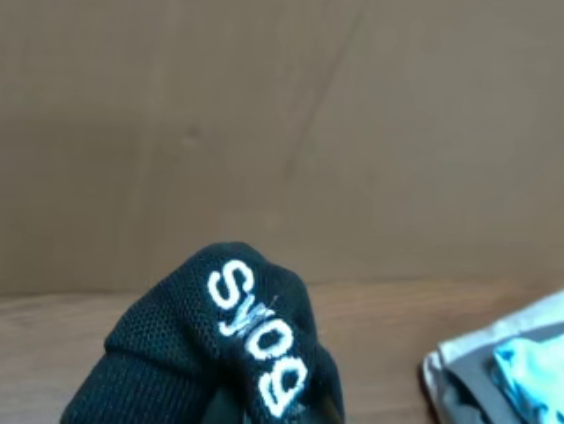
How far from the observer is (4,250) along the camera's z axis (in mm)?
509

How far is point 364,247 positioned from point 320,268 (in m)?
0.06

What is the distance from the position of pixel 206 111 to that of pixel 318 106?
0.09 meters

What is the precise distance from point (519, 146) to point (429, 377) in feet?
0.87

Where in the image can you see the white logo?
(257, 340)

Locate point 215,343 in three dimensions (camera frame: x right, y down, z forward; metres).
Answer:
(-0.012, 0.023, 0.099)

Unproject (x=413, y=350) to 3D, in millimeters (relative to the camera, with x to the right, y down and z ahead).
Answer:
(155, 163, 677)

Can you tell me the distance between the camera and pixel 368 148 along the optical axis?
20.41 inches

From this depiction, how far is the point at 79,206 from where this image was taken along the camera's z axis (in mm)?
484

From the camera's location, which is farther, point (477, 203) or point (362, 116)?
point (477, 203)

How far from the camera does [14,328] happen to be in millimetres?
555

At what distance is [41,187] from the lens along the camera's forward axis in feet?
1.49

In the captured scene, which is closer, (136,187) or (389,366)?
(136,187)

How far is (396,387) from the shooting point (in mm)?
637

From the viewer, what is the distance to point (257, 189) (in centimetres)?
52.7

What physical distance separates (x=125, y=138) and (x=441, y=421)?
1.432ft

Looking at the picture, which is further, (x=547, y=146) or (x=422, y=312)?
(x=422, y=312)

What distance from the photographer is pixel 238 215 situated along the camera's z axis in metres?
0.55
